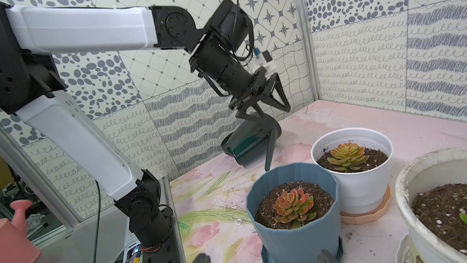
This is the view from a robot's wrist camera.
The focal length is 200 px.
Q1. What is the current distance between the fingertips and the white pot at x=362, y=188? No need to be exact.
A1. 27 cm.

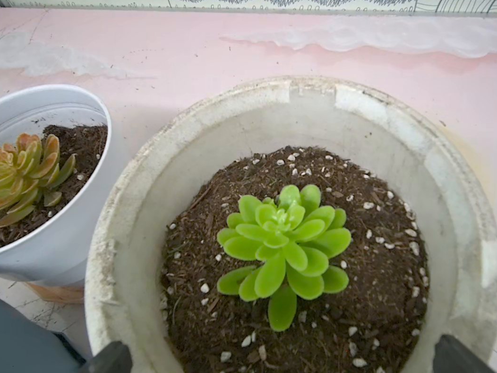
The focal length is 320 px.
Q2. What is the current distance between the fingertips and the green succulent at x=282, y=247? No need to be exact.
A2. 5 cm.

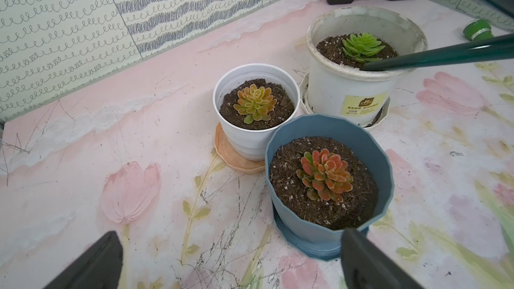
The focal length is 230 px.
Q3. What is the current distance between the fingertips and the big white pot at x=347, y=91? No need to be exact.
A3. 32 cm.

